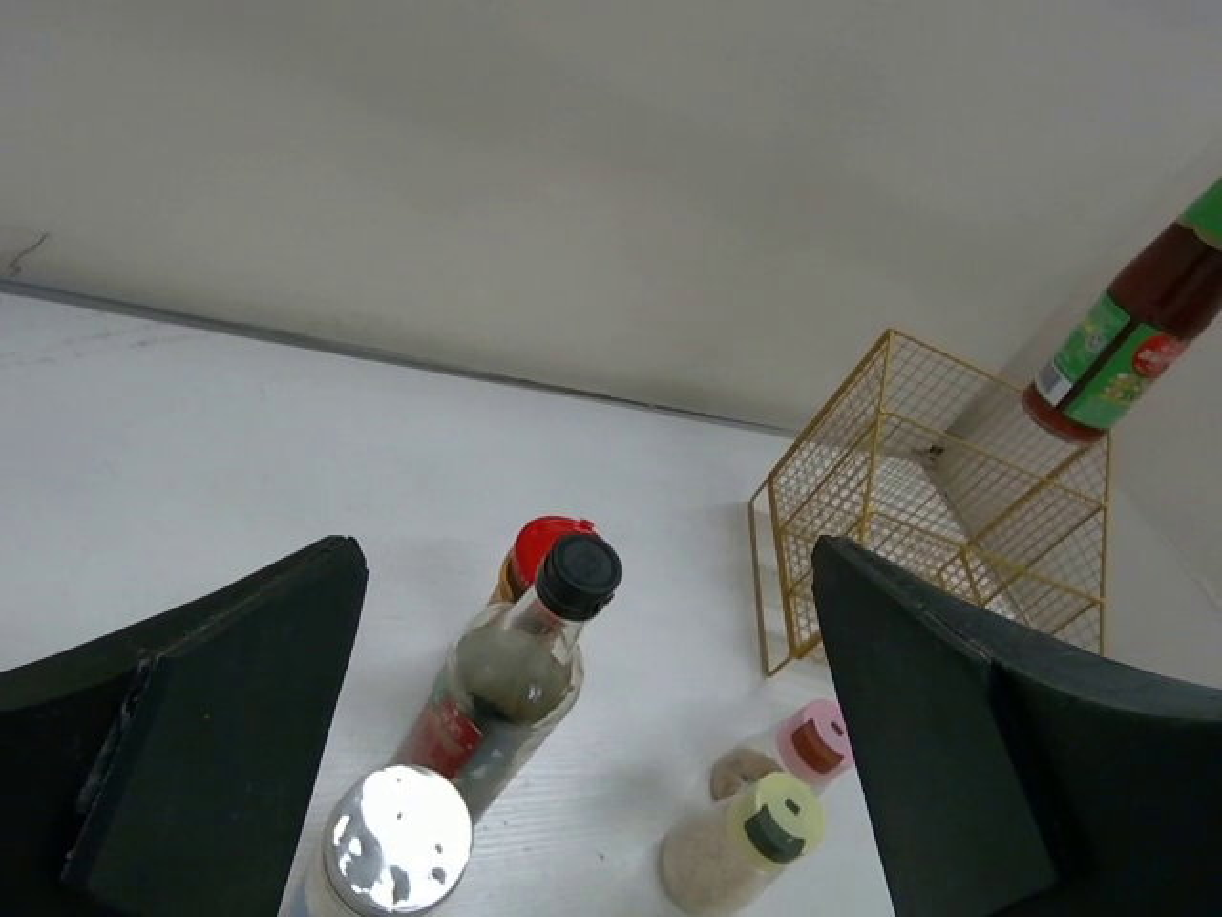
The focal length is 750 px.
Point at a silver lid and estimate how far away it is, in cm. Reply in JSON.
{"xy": [396, 841], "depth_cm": 29.5}
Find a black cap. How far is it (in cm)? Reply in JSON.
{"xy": [579, 577], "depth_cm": 29.4}
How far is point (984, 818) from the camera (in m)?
0.083
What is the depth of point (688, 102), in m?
0.609
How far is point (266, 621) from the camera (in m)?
0.107
